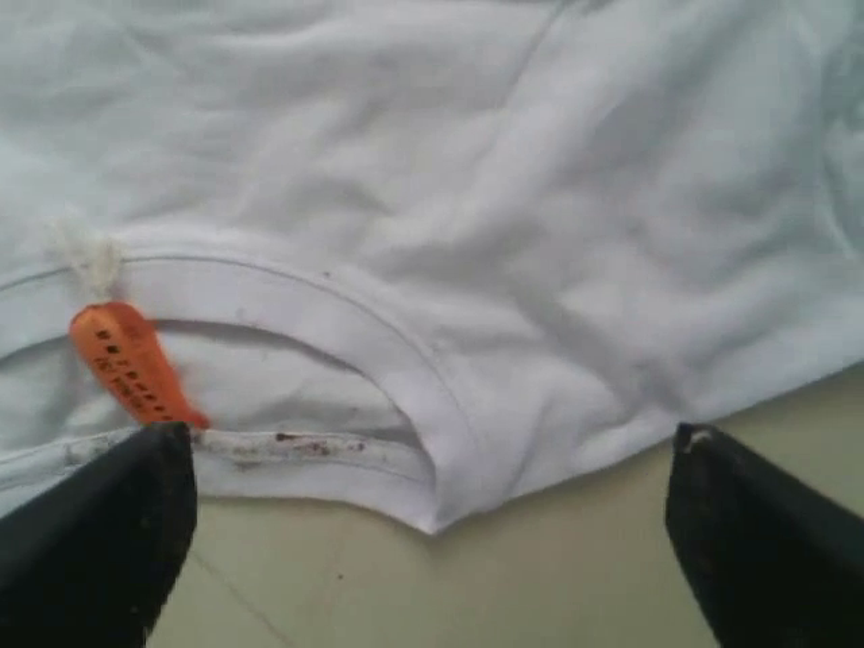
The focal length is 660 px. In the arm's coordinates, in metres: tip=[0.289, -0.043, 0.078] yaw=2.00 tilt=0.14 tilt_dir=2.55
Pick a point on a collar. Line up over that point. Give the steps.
Collar: at (339, 326)
Spot straight below the gripper: (398, 308)
Offset right in the image ≈ -0.019 m
Offset up in the image ≈ -0.005 m
Image right, in the arm's axes = (cos(yaw), sin(yaw)) = (cos(2.00), sin(2.00)) = (-0.416, 0.909)
Image up, in the arm's axes = (-sin(yaw), cos(yaw)) = (-0.909, -0.416)
Move = offset right * image right + offset up * image up = -0.019 * (-0.416, 0.909) + (-0.005) * (-0.909, -0.416) = (0.012, -0.015) m
Target = tip + move = (0.289, -0.043) + (0.012, -0.015) = (0.301, -0.058) m
Distance to move = sqrt(0.012^2 + (-0.015)^2) = 0.019 m
Lined up to begin with (within 0.02 m)? 0.019 < 0.02, so yes
